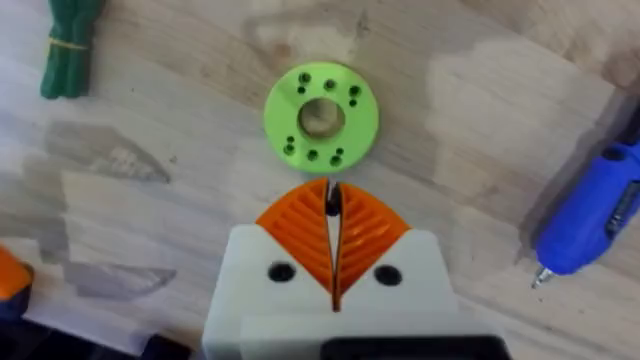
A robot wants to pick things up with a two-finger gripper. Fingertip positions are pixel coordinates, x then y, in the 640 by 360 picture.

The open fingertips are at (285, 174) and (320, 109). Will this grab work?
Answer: Yes

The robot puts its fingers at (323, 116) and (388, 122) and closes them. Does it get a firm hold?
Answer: Yes

